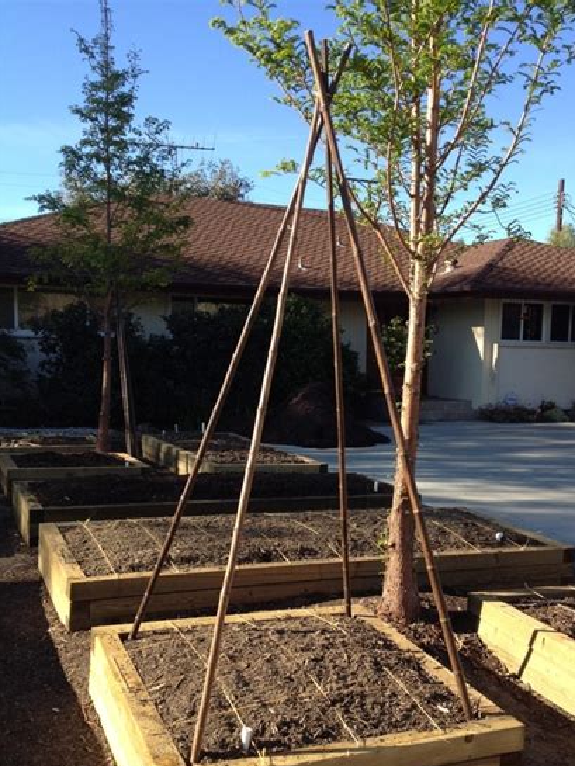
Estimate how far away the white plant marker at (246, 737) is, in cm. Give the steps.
Edge pixels: (246, 724), (246, 753)
True size across the line of sight ≈ 9.3 cm
Size in the image = 753 − 724 = 29 px
Focal length ≈ 820 px
Distance from the camera = focal length × true size / size in the image = 820 × 9.3 / 29 = 263.0 cm
